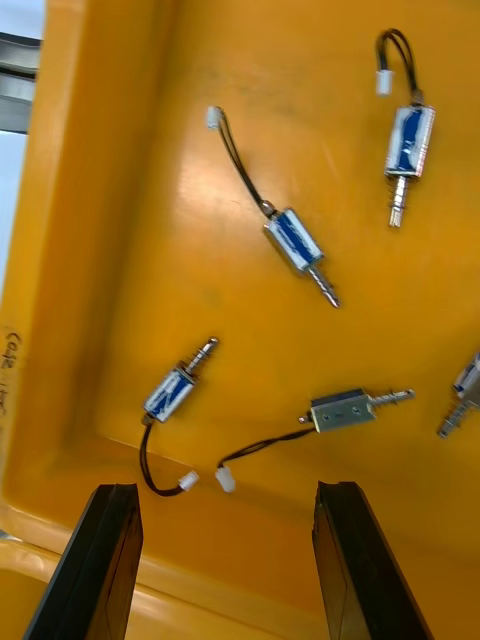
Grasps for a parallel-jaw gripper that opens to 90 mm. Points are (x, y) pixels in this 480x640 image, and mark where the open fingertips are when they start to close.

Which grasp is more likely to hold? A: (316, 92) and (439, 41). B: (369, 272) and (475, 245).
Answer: A

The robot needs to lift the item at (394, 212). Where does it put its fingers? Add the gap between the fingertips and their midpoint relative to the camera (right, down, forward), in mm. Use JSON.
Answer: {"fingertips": [[344, 142], [457, 110]], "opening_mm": 50, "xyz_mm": [77, -83, 177]}

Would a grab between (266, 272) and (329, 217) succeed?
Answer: Yes

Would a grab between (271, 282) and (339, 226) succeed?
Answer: Yes

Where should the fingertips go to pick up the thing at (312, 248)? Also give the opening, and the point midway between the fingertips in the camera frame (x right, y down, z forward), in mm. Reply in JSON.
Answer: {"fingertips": [[269, 275], [334, 231]], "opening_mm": 38, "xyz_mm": [36, -28, 197]}

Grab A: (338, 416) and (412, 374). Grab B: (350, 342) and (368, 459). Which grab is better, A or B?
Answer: B

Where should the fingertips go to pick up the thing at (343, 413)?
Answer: [[350, 367], [369, 432]]

